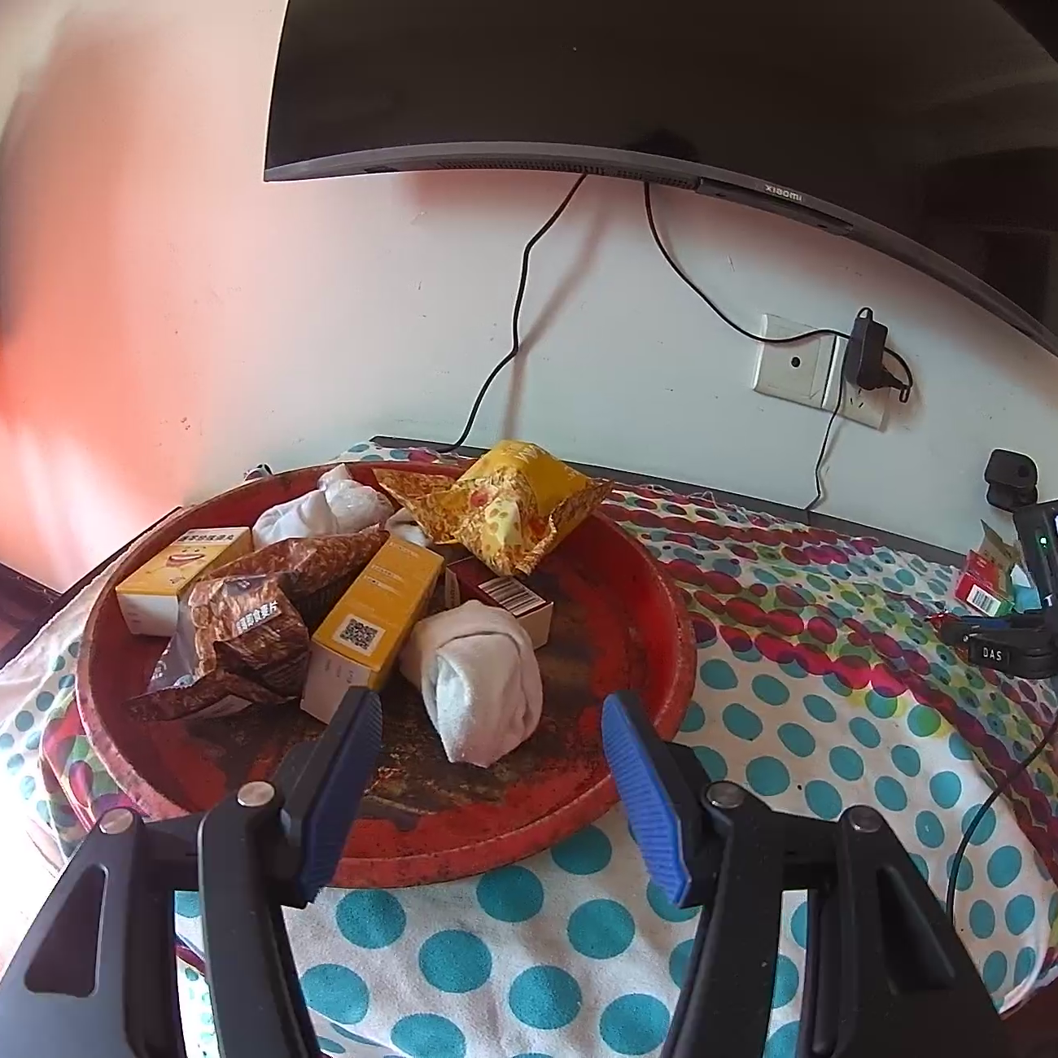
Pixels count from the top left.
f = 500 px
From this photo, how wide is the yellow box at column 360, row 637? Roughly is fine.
3cm
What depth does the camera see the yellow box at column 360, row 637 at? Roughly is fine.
19cm
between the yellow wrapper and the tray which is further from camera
the yellow wrapper
